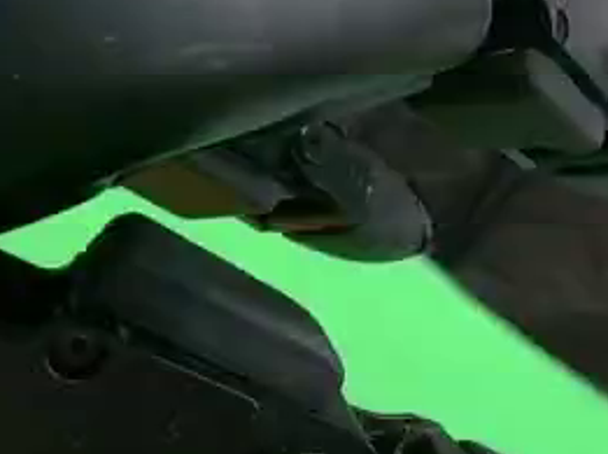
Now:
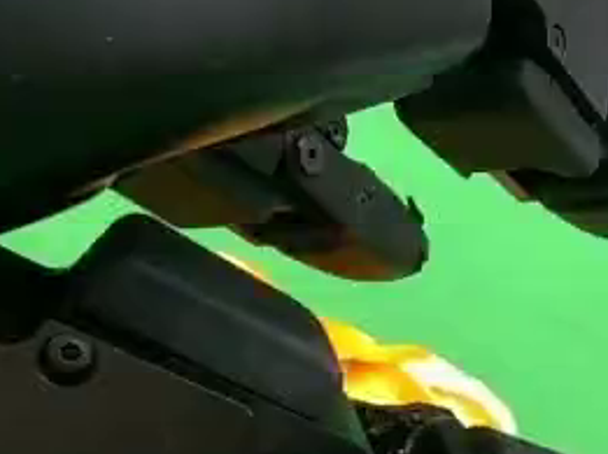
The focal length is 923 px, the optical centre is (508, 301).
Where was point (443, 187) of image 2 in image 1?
hidden
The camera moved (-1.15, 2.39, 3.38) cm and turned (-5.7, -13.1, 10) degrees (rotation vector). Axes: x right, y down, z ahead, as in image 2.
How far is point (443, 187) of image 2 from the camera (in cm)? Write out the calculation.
Match in image 1: hidden, so can't triangulate
Estimated depth ~ 39.5 cm
